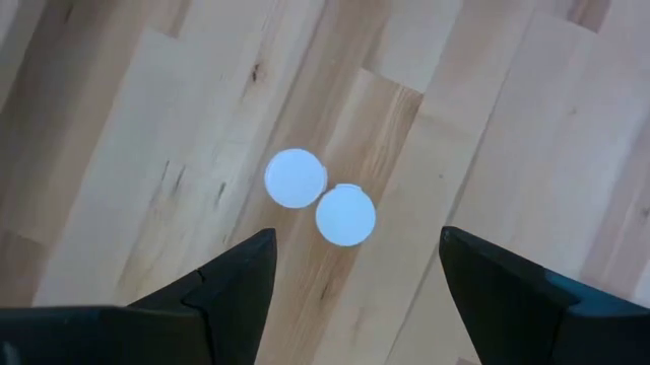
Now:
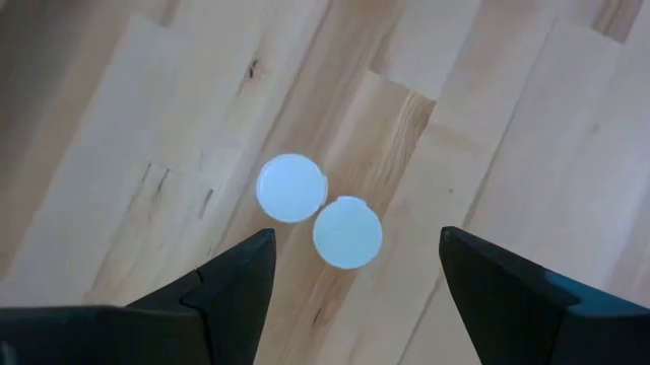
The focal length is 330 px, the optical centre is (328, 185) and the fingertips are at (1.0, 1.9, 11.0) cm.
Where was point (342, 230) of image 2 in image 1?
[341, 213]
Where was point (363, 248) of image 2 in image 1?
[360, 229]
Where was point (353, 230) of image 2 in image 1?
[350, 213]
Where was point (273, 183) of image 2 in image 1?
[279, 175]
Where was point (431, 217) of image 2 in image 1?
[423, 201]
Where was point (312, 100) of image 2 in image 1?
[311, 98]
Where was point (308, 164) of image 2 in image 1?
[309, 158]
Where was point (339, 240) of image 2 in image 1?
[339, 222]
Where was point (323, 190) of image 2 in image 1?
[323, 179]
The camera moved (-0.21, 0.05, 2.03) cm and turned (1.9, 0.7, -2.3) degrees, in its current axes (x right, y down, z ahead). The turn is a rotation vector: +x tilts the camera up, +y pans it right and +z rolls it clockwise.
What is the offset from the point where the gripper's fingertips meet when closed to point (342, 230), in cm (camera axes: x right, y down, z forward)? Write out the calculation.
Same point in image 1: (341, 213)
Lens distortion: small
With the camera's turn undone = (341, 213) rotated by (-1.9, -0.7, 2.3) degrees = (336, 224)
Parallax in x = 336 - 342 = -6 px, too small to triangulate
Estimated depth ≈ 12.5 cm
Right of the camera = (x - centre x) * depth / focal length = (342 - 328) * 12.5 / 330 = 0.5 cm
Down from the camera = (y - centre y) * depth / focal length = (230 - 185) * 12.5 / 330 = 1.7 cm
From the fingertips = (right, down, depth) - fingertips = (0.5, 1.7, 12.5) - (1.0, 1.9, 11.0) = (-0.5, -0.2, 1.5) cm
Between the fingers? no
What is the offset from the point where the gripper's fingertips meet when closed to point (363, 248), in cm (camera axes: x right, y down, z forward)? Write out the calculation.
Same point in image 1: (360, 229)
Lens distortion: small
With the camera's turn undone = (360, 229) rotated by (-1.9, -0.7, 2.3) degrees = (354, 241)
Parallax in x = 354 - 363 = -9 px, too small to triangulate
Estimated depth ≈ 12.6 cm
Right of the camera = (x - centre x) * depth / focal length = (363 - 328) * 12.6 / 330 = 1.3 cm
Down from the camera = (y - centre y) * depth / focal length = (248 - 185) * 12.6 / 330 = 2.4 cm
From the fingertips = (right, down, depth) - fingertips = (1.3, 2.4, 12.6) - (1.0, 1.9, 11.0) = (0.3, 0.5, 1.6) cm
Between the fingers? maybe
